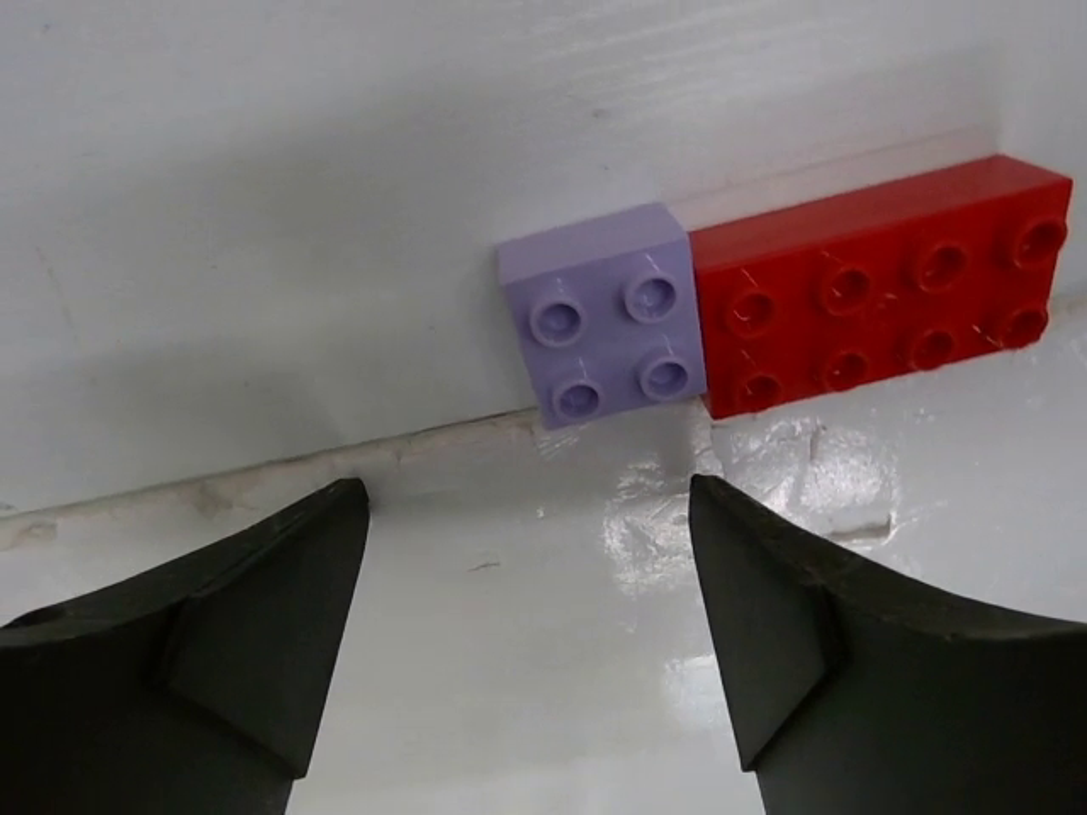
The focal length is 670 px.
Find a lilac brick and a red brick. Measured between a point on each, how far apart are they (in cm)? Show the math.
Lilac brick: pixel (603, 314), depth ~ 11.5 cm
Red brick: pixel (884, 281), depth ~ 11.5 cm
Offset across the image ~ 4.9 cm
Depth offset = 11.5 - 11.5 = 0.0 cm
Total distance = sqrt(offset across the image**2 + depth offset**2) = sqrt(4.9**2 + 0.0**2) = 4.9 cm
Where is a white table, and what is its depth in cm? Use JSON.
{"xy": [255, 170], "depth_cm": 11.2}
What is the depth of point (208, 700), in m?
0.082
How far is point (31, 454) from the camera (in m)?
0.139
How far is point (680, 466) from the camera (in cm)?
15.3
